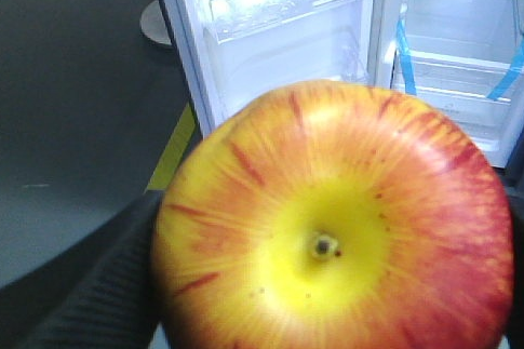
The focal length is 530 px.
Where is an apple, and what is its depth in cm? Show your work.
Pixel: (332, 235)
Edges: (156, 227), (510, 227)
Size in pixels = 510 - 156 = 354 px
Real size ≈ 6.5 cm
Depth = focal length · real size / size in pixels = 530 · 6.5 / 354 = 9.7 cm
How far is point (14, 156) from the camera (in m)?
1.477
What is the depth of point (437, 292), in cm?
8.9
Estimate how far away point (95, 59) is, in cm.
171.8
